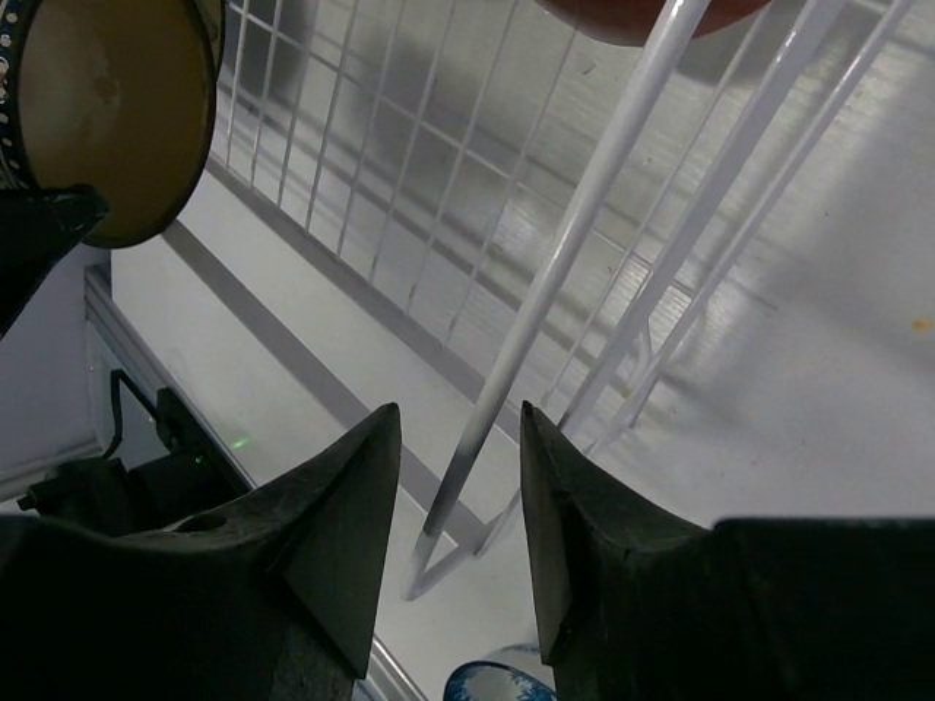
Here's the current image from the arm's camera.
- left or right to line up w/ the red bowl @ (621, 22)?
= right
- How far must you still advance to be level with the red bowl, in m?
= 0.09
